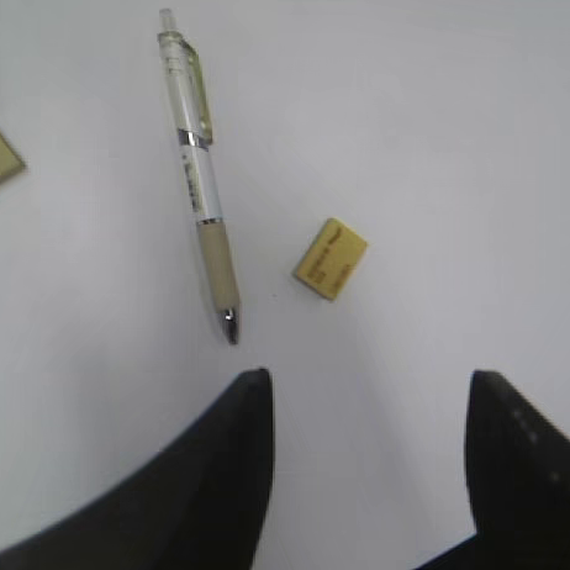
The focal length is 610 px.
Input: Quick question, how long is the eraser?
Output: 32 mm
Input: How much jaw opening does the eraser require?
Output: 23 mm
Input: How far is the beige-grip pen at (199, 181) located from the eraser at (330, 257)?
A: 41 mm B: 65 mm C: 102 mm
Output: B
Input: In this picture, how far from the camera is the eraser?
A: 137 mm B: 272 mm
Output: B
